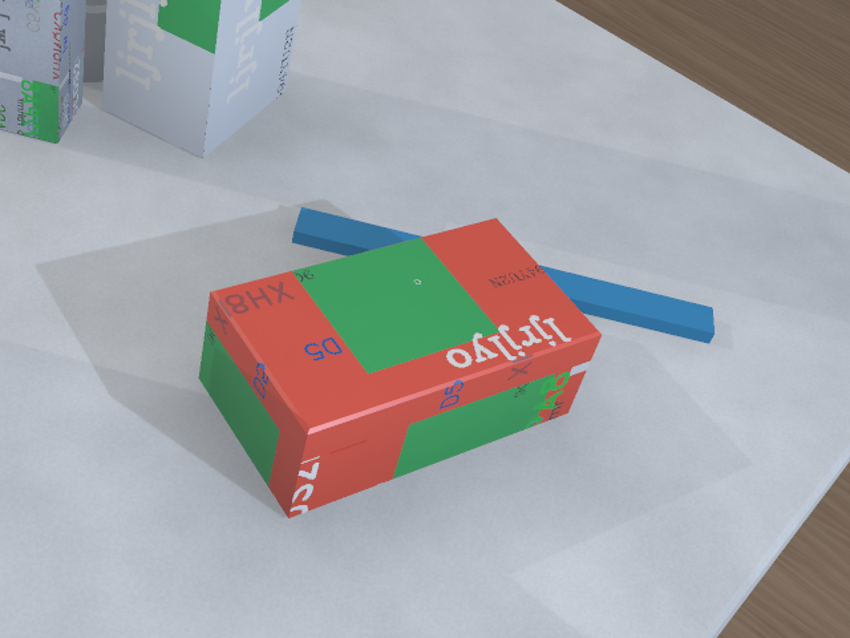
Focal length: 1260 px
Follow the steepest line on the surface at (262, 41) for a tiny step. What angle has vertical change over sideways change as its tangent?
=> 90 deg.
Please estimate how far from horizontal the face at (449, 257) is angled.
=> 0 deg.
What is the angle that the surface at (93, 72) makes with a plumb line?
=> 9 deg.
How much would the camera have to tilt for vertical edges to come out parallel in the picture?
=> 42 deg.
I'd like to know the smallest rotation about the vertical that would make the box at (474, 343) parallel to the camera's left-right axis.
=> 33 deg.
